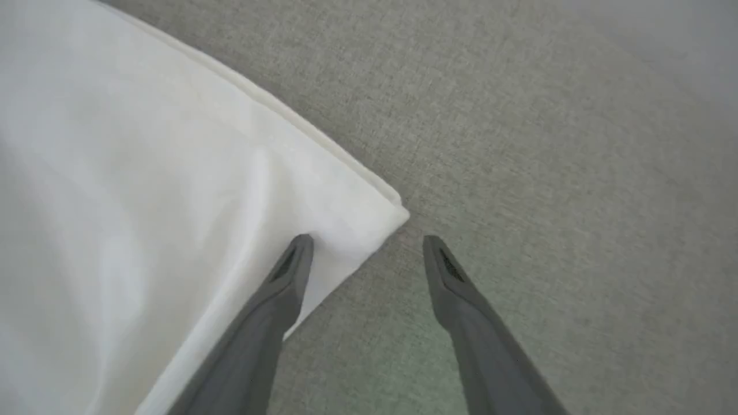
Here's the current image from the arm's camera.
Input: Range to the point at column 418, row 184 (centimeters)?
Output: 12.9 centimeters
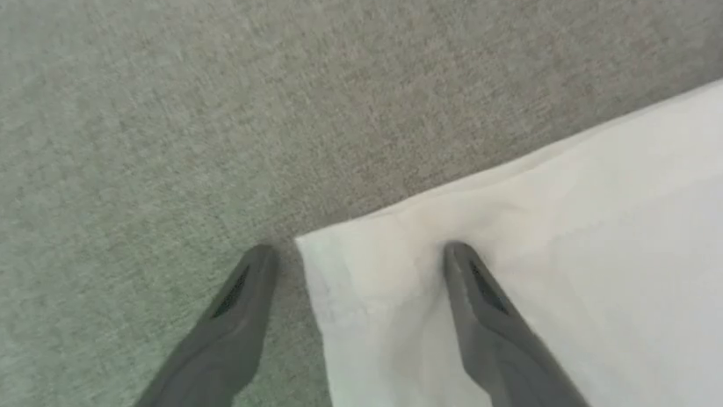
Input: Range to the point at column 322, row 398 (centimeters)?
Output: 10.0 centimeters
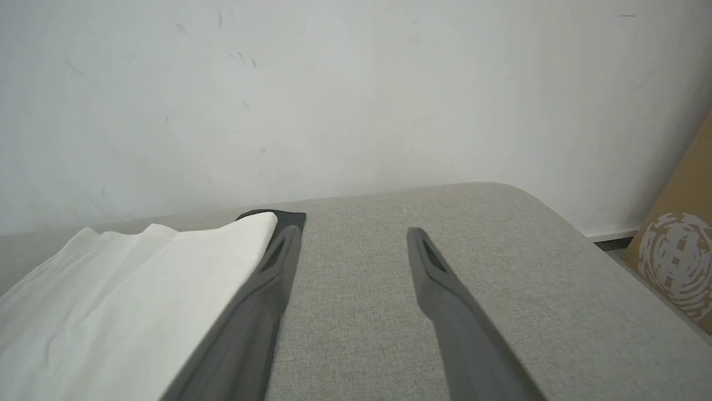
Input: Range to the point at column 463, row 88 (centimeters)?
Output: 49.1 centimeters
